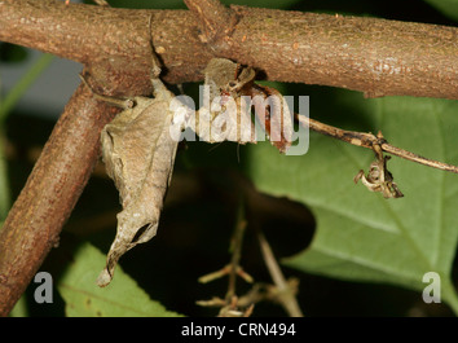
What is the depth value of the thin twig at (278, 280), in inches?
Close to 6.2 inches.
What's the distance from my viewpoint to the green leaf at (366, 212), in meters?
Looks like 0.151 meters.
